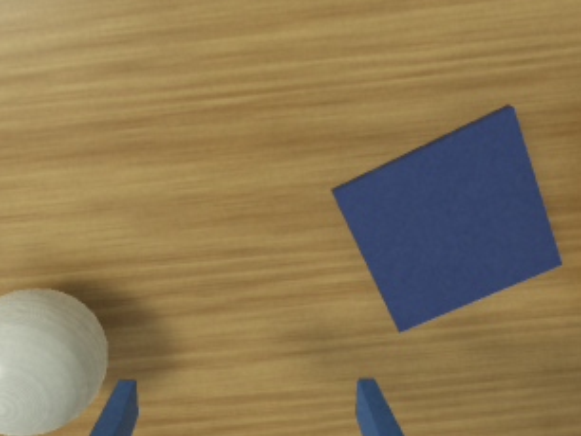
Report the depth value at the tile near (450, 220). Give it in mm. Return JSON.
Answer: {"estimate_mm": 209}
the camera and point (576, 338) less than 100 millimetres apart? Return JSON.
Answer: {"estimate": false}
Say which is nearer to the lens: the ball near (29, 363) or point (490, 150). Return JSON.
Answer: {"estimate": "ball near (29, 363)"}
Checking: how far is the ball near (29, 363) from the tile near (450, 220), in mm? Return JSON.
Answer: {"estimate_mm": 168}
